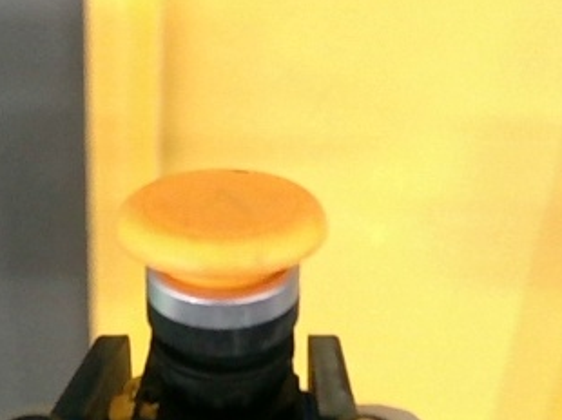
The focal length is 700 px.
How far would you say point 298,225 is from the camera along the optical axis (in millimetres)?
131

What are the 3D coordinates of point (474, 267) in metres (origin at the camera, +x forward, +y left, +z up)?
(0.356, -0.095, -0.027)

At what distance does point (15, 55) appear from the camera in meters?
0.302

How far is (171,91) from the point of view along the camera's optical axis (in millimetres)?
307

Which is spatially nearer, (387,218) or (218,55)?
(218,55)

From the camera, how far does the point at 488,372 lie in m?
0.387

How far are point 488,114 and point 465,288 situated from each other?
0.304ft

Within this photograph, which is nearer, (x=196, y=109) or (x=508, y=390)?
(x=196, y=109)

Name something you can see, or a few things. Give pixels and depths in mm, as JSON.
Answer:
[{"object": "yellow tray", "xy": [479, 62], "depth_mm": 308}, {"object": "button", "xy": [222, 243], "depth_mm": 123}]

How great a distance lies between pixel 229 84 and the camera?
307 mm

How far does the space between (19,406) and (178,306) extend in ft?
1.011

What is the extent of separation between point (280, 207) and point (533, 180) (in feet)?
0.761

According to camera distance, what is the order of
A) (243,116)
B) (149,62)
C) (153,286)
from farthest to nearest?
(243,116)
(149,62)
(153,286)

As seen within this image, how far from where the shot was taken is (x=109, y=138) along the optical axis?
0.962ft

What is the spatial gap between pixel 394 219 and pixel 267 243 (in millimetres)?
224

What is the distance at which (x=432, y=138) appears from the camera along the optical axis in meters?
0.323

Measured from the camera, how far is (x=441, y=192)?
336 millimetres

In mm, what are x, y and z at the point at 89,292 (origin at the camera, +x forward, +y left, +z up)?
(360, 98, -42)
